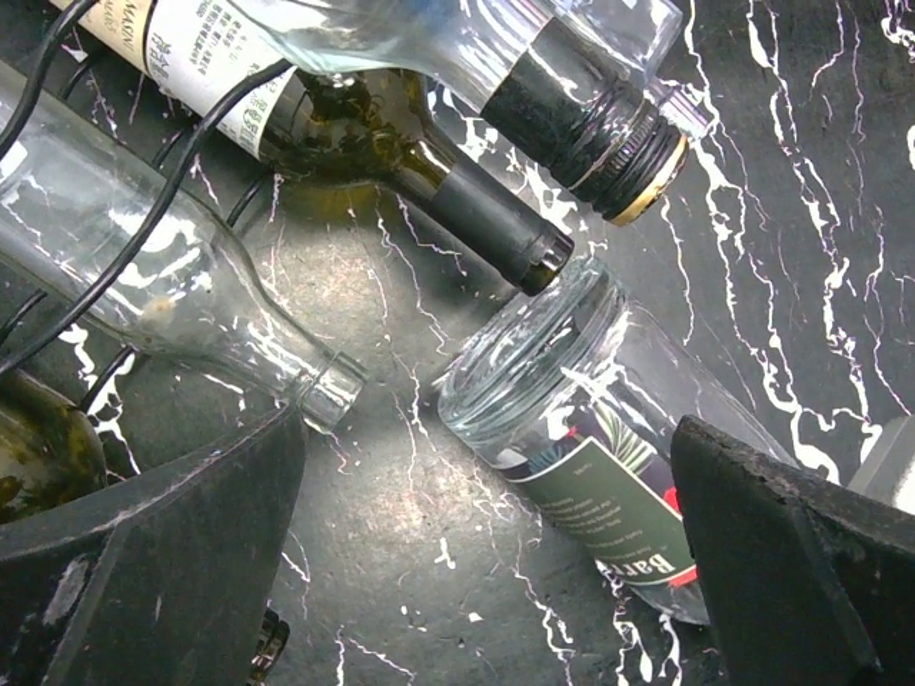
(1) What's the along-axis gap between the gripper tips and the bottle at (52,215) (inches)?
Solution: Roughly 2.8 in.
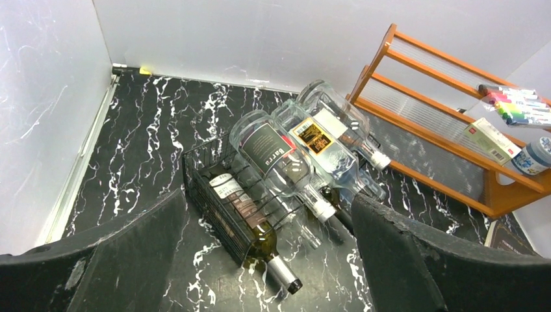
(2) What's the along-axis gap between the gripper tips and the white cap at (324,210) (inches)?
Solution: Roughly 6.0 in.
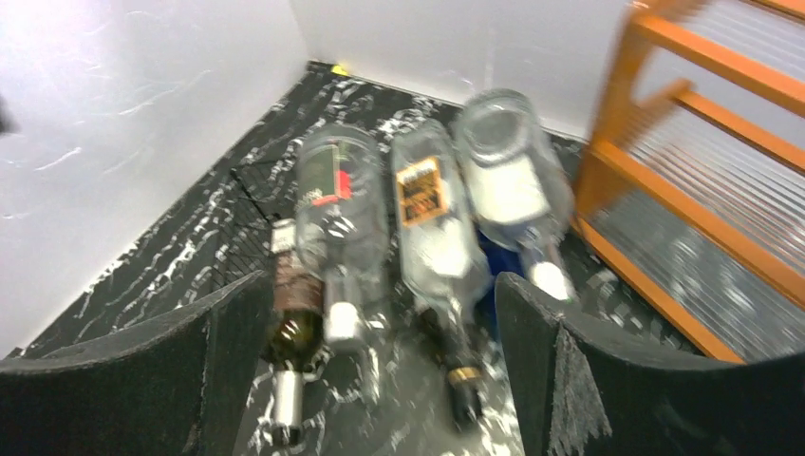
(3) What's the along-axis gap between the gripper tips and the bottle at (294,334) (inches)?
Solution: Roughly 4.8 in.
